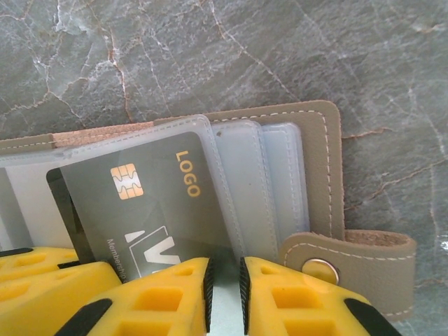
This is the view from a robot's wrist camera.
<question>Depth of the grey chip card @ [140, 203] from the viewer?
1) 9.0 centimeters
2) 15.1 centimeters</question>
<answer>1</answer>
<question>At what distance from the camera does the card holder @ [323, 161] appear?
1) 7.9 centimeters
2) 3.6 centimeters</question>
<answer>1</answer>
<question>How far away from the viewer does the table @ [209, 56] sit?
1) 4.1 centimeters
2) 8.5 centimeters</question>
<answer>2</answer>
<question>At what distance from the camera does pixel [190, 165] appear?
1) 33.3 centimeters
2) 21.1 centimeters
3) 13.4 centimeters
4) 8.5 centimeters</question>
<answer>4</answer>
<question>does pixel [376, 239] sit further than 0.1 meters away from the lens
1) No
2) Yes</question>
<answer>1</answer>
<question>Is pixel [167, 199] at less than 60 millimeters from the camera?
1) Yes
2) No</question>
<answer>2</answer>
